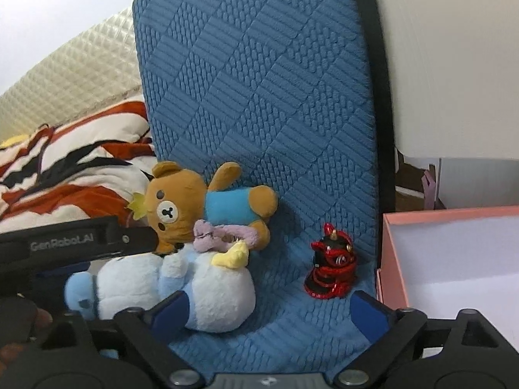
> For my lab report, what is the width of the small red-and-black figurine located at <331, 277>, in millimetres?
approximately 56 millimetres
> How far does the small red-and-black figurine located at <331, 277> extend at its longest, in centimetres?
approximately 9.1 centimetres
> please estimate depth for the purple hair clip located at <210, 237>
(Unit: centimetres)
approximately 35.3 centimetres
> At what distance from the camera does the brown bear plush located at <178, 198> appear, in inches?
approximately 15.6 inches
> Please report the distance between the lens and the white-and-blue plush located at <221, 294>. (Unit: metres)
approximately 0.307 metres
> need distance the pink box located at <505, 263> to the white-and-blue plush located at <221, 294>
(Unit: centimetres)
approximately 39.1 centimetres
